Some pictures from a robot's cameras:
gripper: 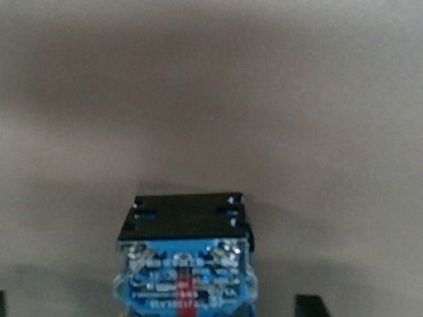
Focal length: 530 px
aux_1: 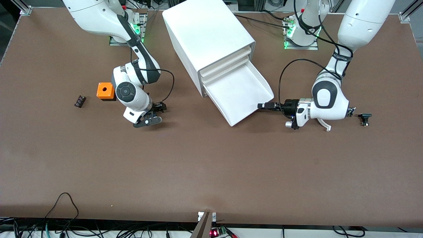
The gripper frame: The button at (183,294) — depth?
That's 13.6 centimetres.
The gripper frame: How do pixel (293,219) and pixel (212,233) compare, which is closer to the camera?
The nearer one is pixel (212,233).
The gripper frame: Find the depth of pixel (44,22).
Roughly 14.0 centimetres.
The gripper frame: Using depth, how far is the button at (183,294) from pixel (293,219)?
It's about 4.3 centimetres.
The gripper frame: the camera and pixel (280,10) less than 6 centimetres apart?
no
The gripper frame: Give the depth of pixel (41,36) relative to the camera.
14.1 centimetres, roughly.
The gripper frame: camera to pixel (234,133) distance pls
About 15.1 centimetres.
